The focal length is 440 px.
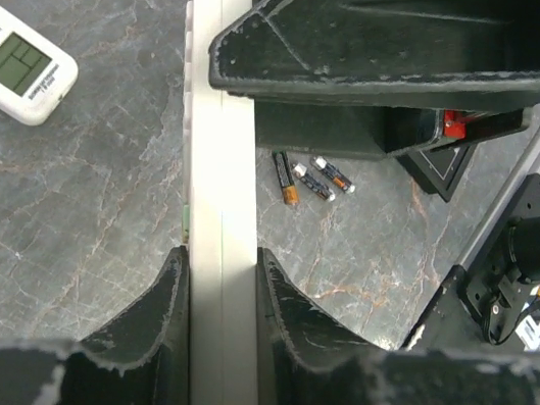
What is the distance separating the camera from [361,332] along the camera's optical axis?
0.35m

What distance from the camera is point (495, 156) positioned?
19.46 inches

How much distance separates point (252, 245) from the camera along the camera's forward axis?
0.12 meters

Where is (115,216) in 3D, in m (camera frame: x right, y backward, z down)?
(-0.097, -0.269, 0.009)

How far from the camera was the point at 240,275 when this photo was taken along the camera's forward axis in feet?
0.38

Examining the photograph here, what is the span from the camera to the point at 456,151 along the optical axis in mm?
426

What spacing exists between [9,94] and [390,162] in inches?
12.08

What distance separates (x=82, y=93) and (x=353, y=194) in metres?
0.23

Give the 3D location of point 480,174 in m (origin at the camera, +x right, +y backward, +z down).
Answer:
(0.215, -0.473, -0.028)

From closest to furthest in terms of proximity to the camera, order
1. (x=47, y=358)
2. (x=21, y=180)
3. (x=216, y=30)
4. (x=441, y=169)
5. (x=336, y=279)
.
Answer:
1. (x=47, y=358)
2. (x=216, y=30)
3. (x=21, y=180)
4. (x=336, y=279)
5. (x=441, y=169)

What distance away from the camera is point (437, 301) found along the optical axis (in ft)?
1.32

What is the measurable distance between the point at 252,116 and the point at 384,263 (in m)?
0.28

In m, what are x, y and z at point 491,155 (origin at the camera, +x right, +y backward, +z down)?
(0.235, -0.490, -0.050)

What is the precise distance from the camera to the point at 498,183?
1.601ft

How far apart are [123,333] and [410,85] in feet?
0.28

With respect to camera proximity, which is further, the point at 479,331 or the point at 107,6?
the point at 479,331

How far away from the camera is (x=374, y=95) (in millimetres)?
110

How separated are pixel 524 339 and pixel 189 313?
0.47m

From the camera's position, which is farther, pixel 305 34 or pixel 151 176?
pixel 151 176

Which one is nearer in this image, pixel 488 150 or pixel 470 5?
pixel 470 5

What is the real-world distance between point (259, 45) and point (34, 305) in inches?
8.11

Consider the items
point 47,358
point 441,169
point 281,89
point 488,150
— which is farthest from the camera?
point 488,150

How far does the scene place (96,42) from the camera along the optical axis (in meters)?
0.28
